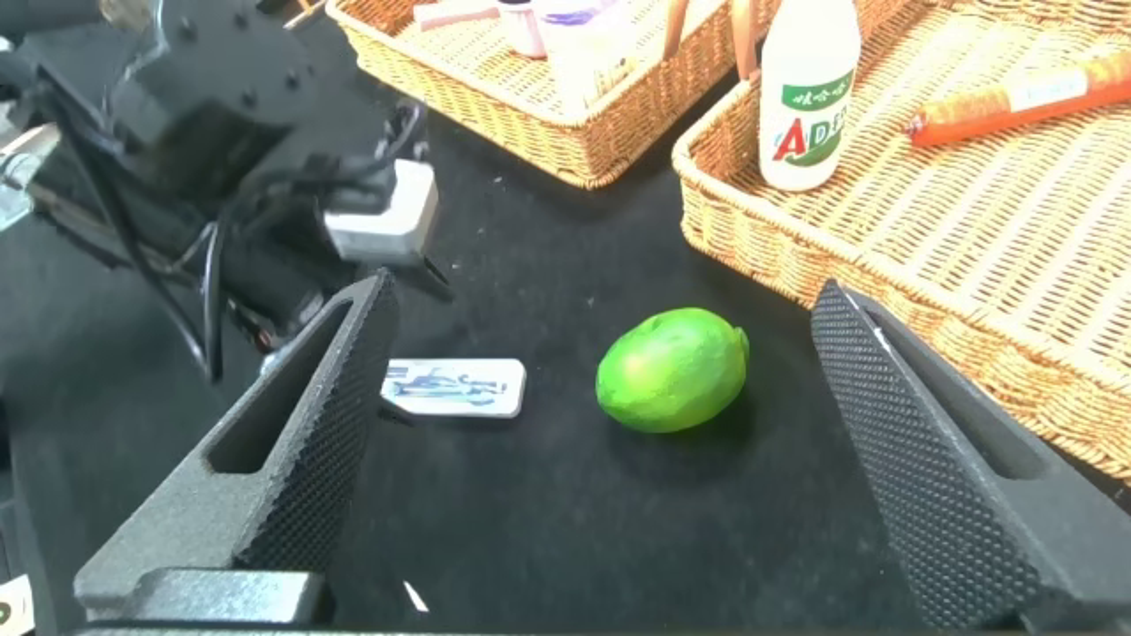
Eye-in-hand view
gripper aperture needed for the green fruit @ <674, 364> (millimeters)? 82mm
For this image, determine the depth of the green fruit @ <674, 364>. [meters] 0.289m
